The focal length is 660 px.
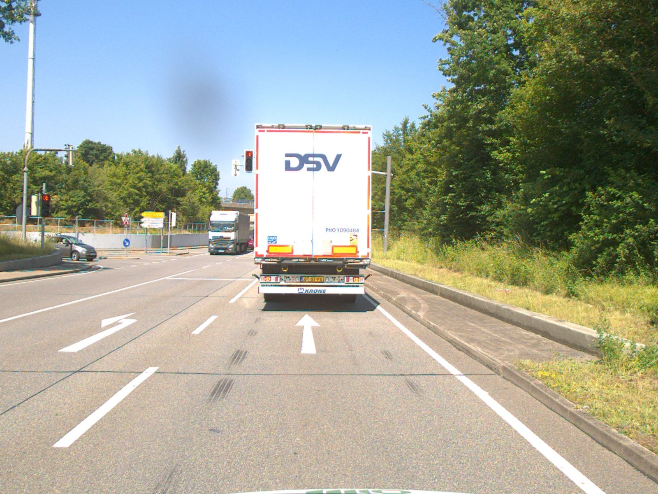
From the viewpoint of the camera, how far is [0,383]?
7.15 metres

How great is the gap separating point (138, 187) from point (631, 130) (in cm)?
6691

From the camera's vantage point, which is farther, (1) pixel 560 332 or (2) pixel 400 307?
(2) pixel 400 307

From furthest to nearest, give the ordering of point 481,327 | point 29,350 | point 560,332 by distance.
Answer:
point 481,327
point 560,332
point 29,350

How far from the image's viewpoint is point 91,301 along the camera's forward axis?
16.8m

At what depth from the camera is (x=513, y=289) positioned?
16.7m

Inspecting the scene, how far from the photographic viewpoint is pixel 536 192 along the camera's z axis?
1846 centimetres

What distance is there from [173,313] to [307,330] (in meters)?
3.91

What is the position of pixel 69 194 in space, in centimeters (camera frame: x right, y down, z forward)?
(-2629, -510, 6690)

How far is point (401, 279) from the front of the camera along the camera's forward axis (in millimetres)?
25486

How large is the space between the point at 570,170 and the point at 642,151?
2.81m

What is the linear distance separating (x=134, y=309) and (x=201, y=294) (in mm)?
4426

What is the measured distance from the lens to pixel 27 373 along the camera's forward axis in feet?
25.2

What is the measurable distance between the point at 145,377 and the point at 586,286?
9628 millimetres

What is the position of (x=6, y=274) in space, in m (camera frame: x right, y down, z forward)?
(-12.02, 0.98, 24.63)

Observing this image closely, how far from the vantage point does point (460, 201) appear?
86.7 ft

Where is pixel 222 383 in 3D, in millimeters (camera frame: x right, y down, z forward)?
(-1165, 1430, 7283)

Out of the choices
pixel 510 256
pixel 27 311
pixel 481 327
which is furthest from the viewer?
pixel 510 256

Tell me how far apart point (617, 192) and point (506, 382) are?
10.4 m

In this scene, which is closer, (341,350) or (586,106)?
(341,350)

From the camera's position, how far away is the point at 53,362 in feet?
27.6

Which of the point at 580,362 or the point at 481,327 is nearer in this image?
the point at 580,362

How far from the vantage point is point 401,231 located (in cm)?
4848
